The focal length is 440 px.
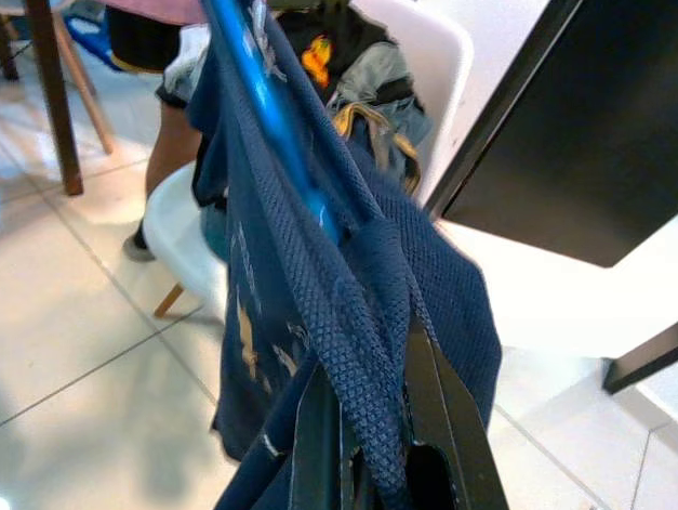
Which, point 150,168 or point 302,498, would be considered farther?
point 150,168

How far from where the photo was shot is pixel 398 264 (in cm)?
9.0

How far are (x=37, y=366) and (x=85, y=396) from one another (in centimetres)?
11.6

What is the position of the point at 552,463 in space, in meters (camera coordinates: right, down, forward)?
(0.449, 0.440, 0.916)

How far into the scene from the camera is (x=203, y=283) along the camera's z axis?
0.668 meters

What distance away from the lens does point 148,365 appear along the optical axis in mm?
879

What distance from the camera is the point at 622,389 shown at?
1029 mm

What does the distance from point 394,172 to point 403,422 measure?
585 mm

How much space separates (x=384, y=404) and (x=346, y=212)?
5.8 centimetres

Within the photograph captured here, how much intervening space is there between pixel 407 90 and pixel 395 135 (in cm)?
9.1

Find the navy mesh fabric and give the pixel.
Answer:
(369, 319)

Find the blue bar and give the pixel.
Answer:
[275, 126]

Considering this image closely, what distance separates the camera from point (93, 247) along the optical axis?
101.8 cm

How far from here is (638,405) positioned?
3.354ft

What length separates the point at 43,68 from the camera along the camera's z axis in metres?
0.872

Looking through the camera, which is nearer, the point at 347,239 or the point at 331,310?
the point at 331,310

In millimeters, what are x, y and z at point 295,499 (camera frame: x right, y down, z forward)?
(-6, 35, 61)

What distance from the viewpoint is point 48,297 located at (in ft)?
3.011

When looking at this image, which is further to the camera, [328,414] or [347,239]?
[347,239]
